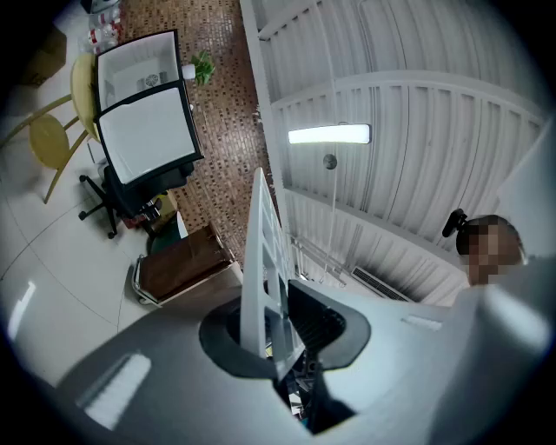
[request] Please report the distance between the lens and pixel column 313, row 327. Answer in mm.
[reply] 69 millimetres
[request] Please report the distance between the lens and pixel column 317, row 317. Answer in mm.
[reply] 65 millimetres
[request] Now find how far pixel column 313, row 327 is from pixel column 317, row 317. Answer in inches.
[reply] 0.5 inches
